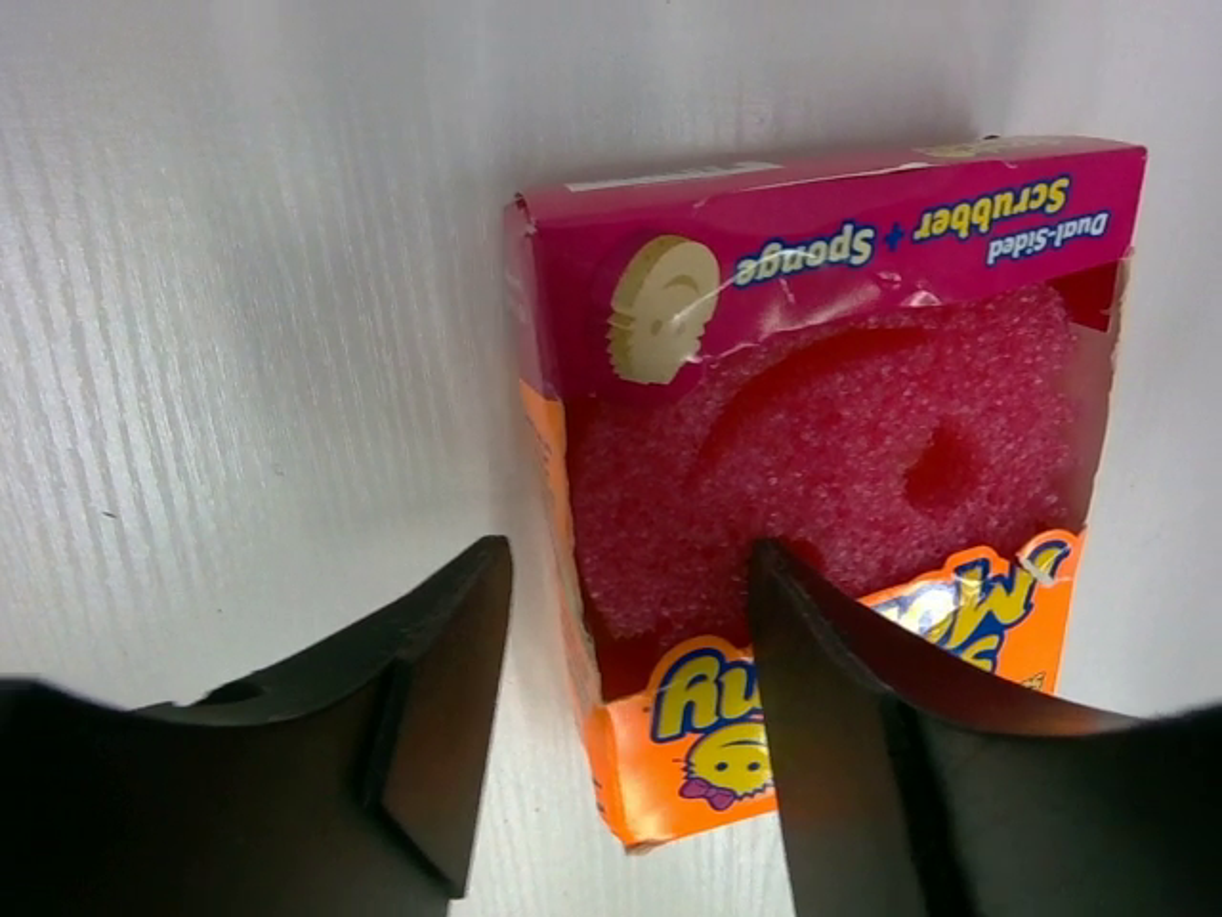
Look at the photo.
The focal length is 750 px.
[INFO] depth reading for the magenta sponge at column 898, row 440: 13.2 centimetres.
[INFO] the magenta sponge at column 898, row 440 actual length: 9.3 centimetres.
